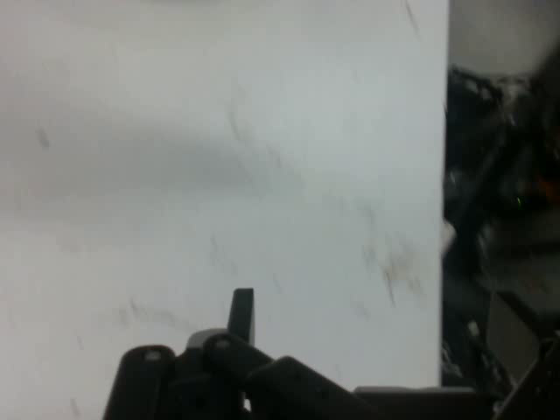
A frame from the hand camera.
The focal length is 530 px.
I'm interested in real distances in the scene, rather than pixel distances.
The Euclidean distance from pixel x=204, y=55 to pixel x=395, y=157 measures 6 inches.
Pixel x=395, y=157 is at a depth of 15 inches.
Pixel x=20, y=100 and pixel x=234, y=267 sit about 6 inches from each other.
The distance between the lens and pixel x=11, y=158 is 12 inches.
